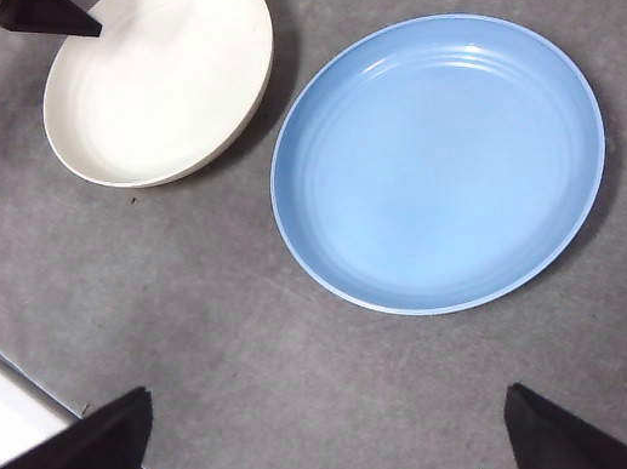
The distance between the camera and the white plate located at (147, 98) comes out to 43.7 centimeters.
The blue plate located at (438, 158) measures 19.7 centimeters across.
